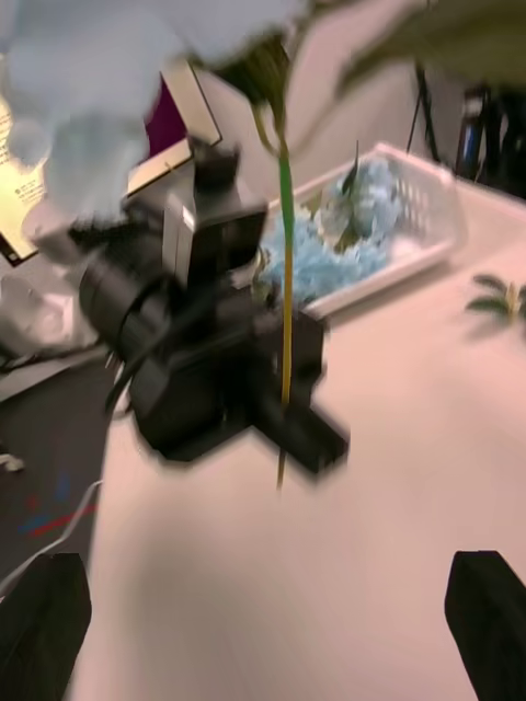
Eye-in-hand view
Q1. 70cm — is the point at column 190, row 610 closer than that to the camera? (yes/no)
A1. Yes.

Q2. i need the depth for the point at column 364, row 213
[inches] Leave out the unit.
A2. 26.7

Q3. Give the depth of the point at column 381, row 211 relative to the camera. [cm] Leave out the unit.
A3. 66.1

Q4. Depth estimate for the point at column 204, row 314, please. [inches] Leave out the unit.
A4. 9.0

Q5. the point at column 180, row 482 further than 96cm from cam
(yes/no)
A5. No.

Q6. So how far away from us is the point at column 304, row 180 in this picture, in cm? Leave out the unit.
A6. 230.7

